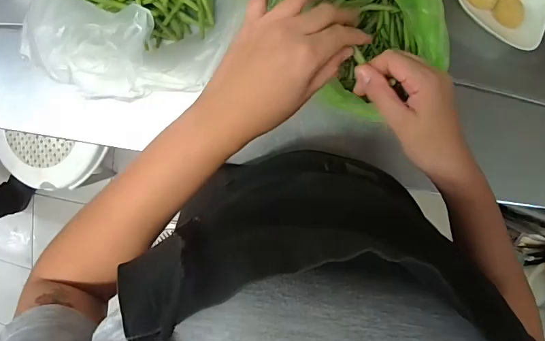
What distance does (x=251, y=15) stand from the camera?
1.023 ft

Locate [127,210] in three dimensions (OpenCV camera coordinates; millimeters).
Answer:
(-108, 30, 299)

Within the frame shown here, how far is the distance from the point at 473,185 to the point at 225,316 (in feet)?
0.768

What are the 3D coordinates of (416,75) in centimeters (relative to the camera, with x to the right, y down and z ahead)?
(11.7, -7.5, 31.8)

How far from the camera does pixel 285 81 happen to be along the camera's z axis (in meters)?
0.297

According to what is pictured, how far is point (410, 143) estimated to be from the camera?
0.321 meters

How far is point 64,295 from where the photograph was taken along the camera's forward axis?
293 mm

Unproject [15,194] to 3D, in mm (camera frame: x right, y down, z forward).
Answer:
(-823, 89, 1169)

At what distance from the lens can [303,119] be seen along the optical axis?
1.624 feet

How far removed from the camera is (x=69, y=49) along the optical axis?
35.5 cm

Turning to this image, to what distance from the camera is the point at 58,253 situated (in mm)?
318

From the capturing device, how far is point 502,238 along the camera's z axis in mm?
324

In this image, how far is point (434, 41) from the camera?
1.377ft
